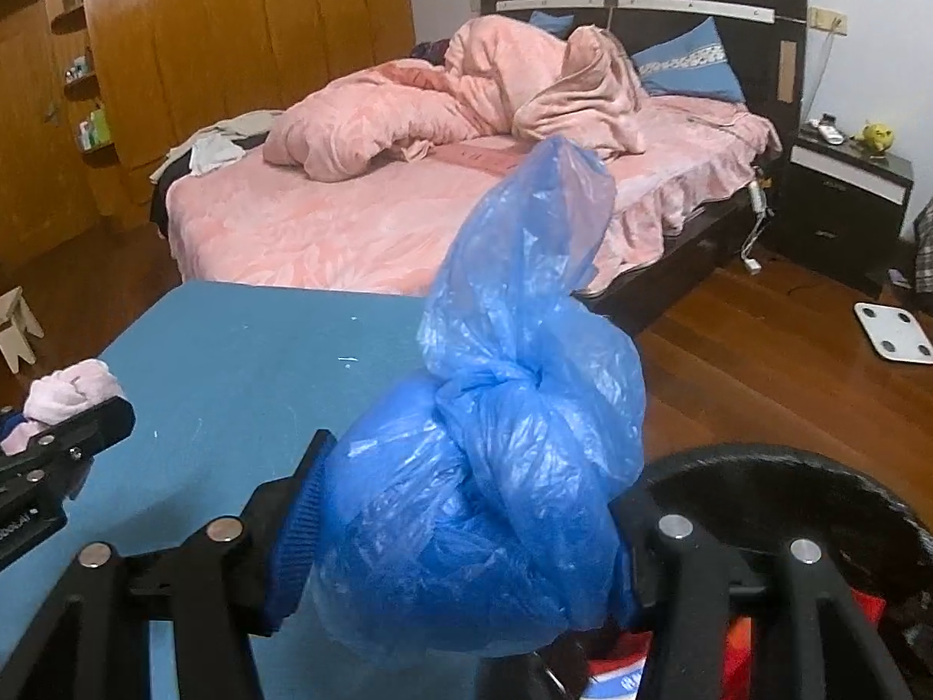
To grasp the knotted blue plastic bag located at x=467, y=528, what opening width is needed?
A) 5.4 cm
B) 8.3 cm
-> A
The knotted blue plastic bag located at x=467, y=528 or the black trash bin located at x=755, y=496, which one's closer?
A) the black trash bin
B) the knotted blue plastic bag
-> B
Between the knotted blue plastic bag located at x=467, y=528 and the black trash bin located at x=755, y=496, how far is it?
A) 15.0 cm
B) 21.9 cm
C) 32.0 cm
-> C
